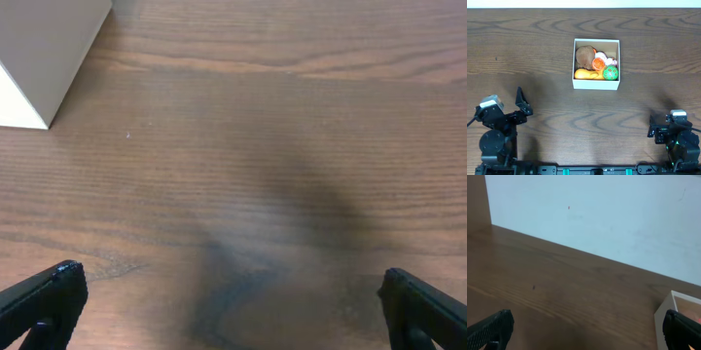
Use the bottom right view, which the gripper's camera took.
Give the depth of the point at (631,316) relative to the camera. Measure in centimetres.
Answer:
About 44.1 cm.
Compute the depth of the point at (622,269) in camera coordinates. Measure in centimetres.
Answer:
About 62.6 cm.
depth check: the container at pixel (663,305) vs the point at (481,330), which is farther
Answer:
The container at pixel (663,305).
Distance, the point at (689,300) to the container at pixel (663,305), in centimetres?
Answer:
About 6.3 cm.
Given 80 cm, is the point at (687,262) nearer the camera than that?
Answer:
Yes.
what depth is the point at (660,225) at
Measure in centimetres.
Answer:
About 55.0 cm.
